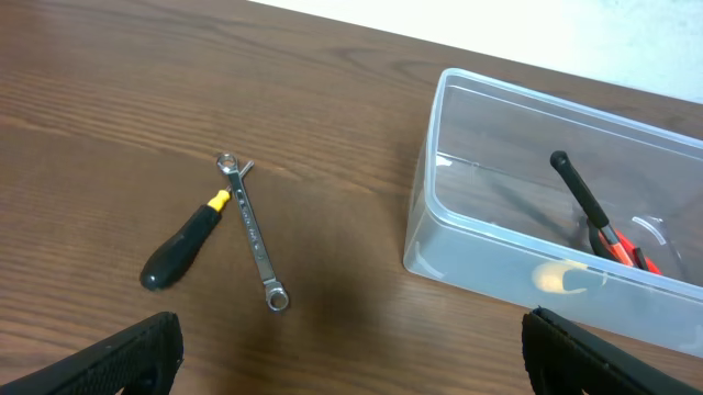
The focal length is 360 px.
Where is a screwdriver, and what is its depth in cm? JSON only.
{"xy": [169, 262], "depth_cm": 26.3}
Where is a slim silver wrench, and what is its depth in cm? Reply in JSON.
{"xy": [277, 296], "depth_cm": 27.4}
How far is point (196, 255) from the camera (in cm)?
28.6
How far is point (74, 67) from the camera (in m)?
0.41
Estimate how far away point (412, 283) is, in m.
0.30
